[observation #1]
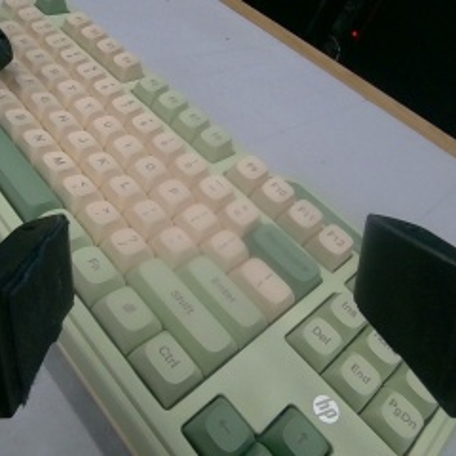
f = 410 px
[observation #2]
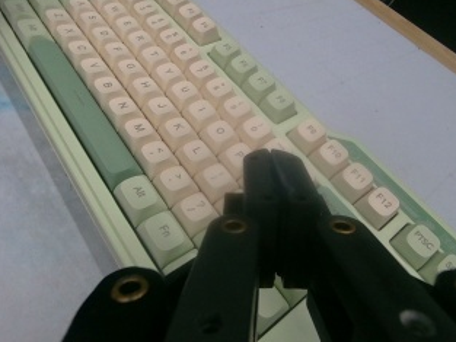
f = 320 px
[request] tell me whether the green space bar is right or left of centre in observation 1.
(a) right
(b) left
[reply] b
